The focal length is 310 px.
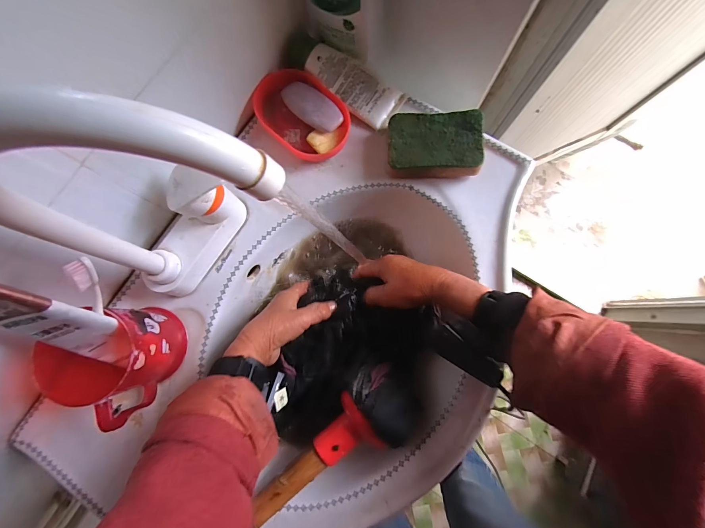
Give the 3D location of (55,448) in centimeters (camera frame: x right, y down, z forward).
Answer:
(-32.5, 20.2, 34.4)

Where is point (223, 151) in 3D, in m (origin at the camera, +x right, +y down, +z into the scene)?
(-0.060, -0.052, 0.146)

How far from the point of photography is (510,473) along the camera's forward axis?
97.8 centimetres

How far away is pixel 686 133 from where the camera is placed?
1316mm

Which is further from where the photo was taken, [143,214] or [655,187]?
[655,187]

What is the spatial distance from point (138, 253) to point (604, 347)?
1.289 ft

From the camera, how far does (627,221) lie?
1.44 meters

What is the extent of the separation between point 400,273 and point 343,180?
14.2 centimetres

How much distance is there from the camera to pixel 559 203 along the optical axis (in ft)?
3.95

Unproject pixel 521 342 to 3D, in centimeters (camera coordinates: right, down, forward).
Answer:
(13.6, 6.3, 25.4)

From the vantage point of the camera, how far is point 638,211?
1401 millimetres

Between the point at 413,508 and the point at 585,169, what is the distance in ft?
4.68

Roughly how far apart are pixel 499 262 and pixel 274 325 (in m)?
0.26

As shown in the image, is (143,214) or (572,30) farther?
(572,30)

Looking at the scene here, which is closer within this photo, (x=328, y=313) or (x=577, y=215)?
(x=328, y=313)

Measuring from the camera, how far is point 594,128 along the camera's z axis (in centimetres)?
94.9

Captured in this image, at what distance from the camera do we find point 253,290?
421 millimetres

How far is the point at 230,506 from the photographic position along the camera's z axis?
224 millimetres

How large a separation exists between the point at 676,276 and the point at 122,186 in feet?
6.17

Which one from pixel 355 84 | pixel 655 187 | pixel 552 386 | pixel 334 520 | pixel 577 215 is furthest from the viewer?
pixel 655 187

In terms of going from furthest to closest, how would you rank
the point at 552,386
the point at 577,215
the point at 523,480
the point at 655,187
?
the point at 655,187 → the point at 577,215 → the point at 523,480 → the point at 552,386

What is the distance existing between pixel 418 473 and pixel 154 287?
1.128 feet

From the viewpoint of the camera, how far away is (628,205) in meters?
1.42
